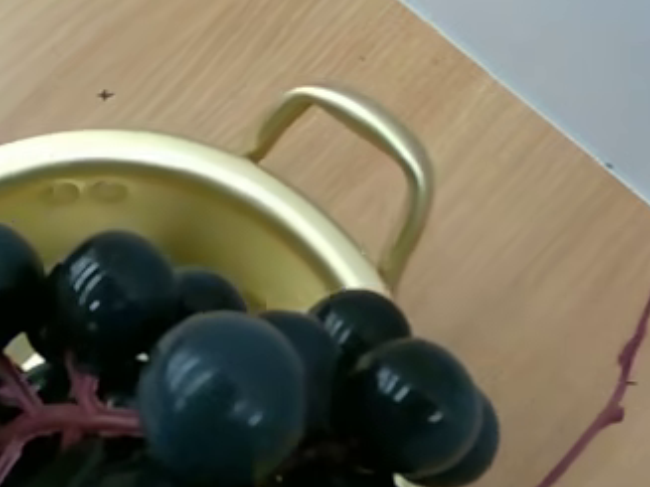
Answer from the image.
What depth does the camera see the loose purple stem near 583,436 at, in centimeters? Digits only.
27.1
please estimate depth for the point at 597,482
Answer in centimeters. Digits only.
26.6
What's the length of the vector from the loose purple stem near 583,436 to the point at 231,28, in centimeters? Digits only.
20.2
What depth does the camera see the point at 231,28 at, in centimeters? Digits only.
31.3
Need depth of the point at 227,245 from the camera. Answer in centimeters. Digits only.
22.0
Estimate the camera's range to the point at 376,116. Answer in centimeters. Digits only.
19.8
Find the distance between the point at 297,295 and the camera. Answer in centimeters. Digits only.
21.4
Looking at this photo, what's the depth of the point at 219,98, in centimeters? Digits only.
30.0
